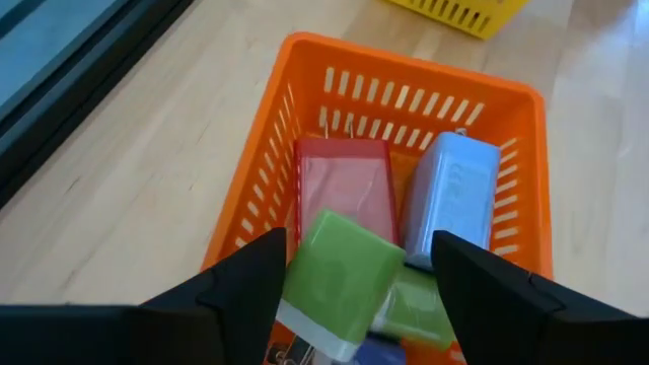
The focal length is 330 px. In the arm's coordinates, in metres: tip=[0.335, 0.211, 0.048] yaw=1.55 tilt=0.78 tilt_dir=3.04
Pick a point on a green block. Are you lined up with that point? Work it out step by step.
Green block: at (335, 273)
Going straight down, the gripper lands at: (357, 243)
Gap right in the picture ~ -0.008 m
Gap up in the picture ~ -0.010 m
Picture right, in the arm's axes = (cos(yaw), sin(yaw)) = (cos(1.55), sin(1.55)) = (0.021, 1.000)
Picture up, in the arm's axes = (-sin(yaw), cos(yaw)) = (-1.000, 0.021)
Move = gap right * picture right + gap up * picture up = -0.008 * (0.021, 1.000) + (-0.010) * (-1.000, 0.021) = (0.010, -0.008) m
Target = tip + move = (0.335, 0.211) + (0.010, -0.008) = (0.345, 0.203) m
Length of the move = sqrt(0.010**2 + (-0.008)**2) = 0.013 m
Lined up (within 0.02 m)? 0.013 < 0.02, so yes
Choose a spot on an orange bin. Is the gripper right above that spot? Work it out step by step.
Orange bin: at (254, 161)
Going straight down, the gripper lands at: (357, 243)
Gap right in the picture ~ -0.037 m
Gap up in the picture ~ 0.029 m
Picture right, in the arm's axes = (cos(yaw), sin(yaw)) = (cos(1.55), sin(1.55)) = (0.021, 1.000)
Picture up, in the arm's axes = (-sin(yaw), cos(yaw)) = (-1.000, 0.021)
Move = gap right * picture right + gap up * picture up = -0.037 * (0.021, 1.000) + 0.029 * (-1.000, 0.021) = (-0.030, -0.036) m
Target = tip + move = (0.335, 0.211) + (-0.030, -0.036) = (0.305, 0.175) m
Length of the move = sqrt((-0.030)**2 + (-0.036)**2) = 0.047 m
Lined up (within 0.02 m)? 0.047 >= 0.02, so no
